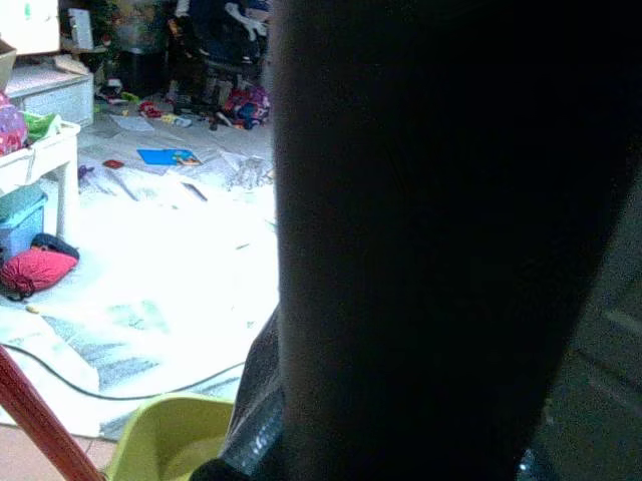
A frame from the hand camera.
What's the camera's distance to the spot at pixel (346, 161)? The camera is 2.4 inches from the spot at pixel (346, 161).
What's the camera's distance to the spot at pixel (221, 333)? The camera is 46.1 inches from the spot at pixel (221, 333).
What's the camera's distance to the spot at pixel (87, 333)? The camera is 41.5 inches from the spot at pixel (87, 333).
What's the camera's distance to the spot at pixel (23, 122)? The camera is 39.5 inches from the spot at pixel (23, 122).
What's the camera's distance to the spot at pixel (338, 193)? The camera is 2.4 inches from the spot at pixel (338, 193).
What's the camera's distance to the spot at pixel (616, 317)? The camera is 22.0 inches from the spot at pixel (616, 317).
